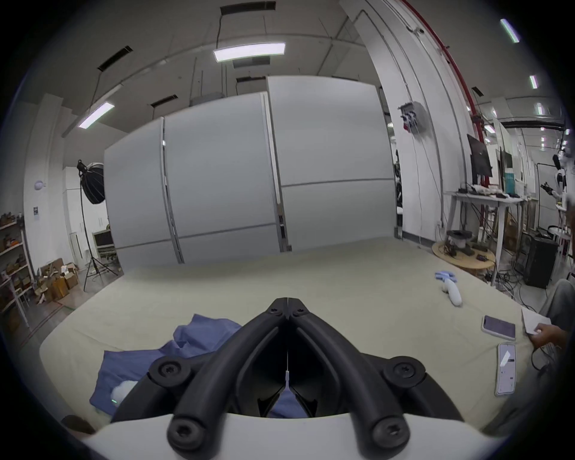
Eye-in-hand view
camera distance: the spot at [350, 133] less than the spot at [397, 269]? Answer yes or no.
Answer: no
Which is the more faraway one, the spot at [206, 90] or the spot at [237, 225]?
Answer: The farther one is the spot at [206, 90].
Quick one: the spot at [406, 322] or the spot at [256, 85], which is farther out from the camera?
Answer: The more distant is the spot at [256, 85].
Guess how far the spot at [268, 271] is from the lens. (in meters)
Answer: It's about 0.84 metres away.
